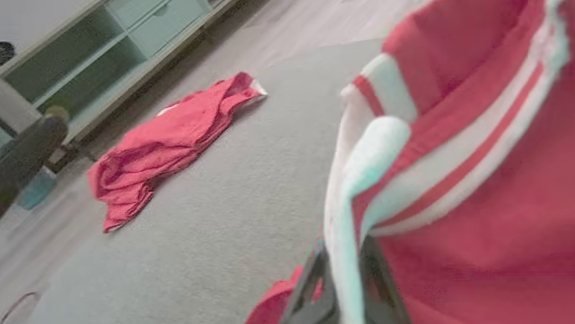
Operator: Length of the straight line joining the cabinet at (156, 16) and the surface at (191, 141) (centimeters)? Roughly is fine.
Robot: 192 cm.
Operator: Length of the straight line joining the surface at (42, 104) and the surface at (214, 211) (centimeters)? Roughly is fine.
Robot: 202 cm.
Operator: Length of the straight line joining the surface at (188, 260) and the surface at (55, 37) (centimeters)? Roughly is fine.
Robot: 202 cm.
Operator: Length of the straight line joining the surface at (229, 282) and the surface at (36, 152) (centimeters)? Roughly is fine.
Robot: 13 cm.
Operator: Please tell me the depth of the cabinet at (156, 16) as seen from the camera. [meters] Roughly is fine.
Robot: 2.19 m.
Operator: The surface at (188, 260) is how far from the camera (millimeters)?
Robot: 324 mm.
